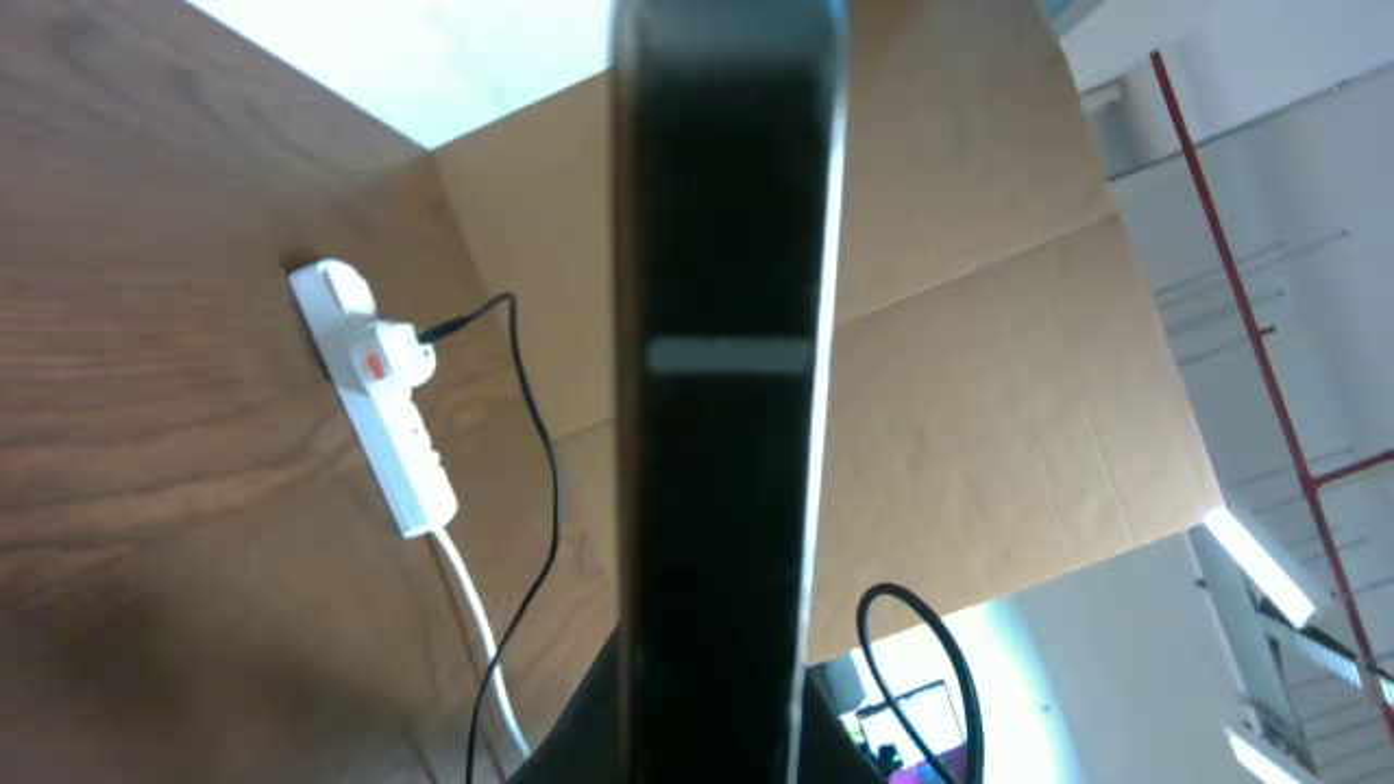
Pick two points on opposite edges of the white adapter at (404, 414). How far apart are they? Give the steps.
Actual size ≈ 20.3 cm
Edges: (334, 260), (451, 516)
Apparent size = sqrt((451 - 334)^2 + (516 - 260)^2) = 281 px
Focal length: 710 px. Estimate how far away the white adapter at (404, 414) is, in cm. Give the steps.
Distance from the camera = focal length * actual size / apparent size = 710 * 20.3 / 281 = 51.3 cm
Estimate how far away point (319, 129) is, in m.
0.622
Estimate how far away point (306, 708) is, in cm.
35.7
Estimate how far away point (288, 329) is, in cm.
46.5
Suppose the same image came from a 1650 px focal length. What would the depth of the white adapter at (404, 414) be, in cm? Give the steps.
Distance from the camera = focal length * actual size / apparent size = 1650 * 20.3 / 281 = 119.2 cm
